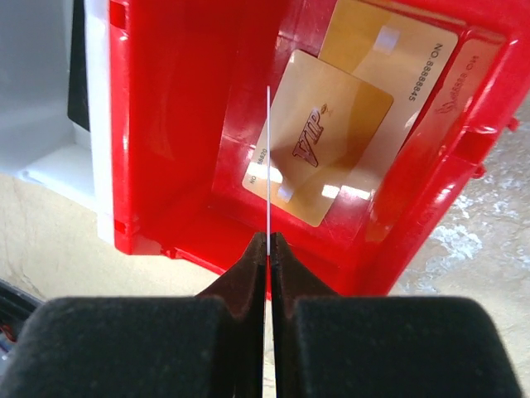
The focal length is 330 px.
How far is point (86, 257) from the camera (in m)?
0.327
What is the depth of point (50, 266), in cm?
36.9
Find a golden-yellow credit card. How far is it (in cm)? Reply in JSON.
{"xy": [328, 114], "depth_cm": 16.4}
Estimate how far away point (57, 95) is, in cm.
21.9
